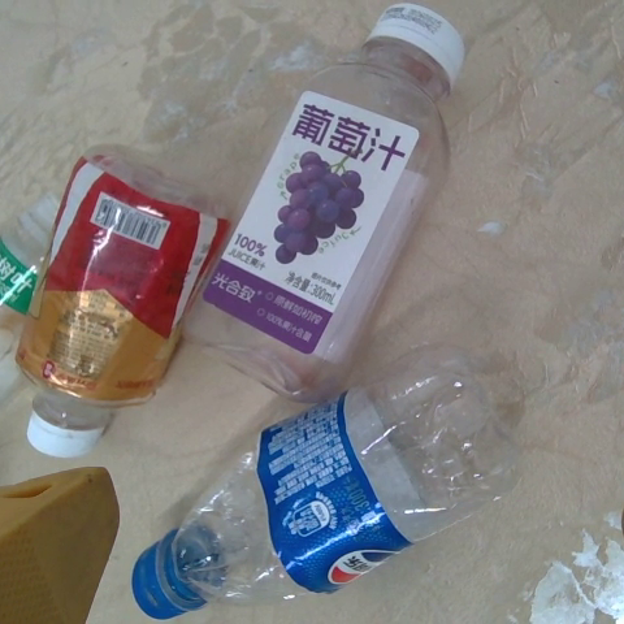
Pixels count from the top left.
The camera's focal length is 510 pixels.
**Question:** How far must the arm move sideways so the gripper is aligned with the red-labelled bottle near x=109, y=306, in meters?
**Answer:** Left 0.099 m

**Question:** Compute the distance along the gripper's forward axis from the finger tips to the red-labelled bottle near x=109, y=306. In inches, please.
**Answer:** 4.0 in

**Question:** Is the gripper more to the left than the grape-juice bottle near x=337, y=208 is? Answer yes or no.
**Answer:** No

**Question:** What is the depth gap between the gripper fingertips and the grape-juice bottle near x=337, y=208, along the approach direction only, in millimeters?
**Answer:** 121 mm

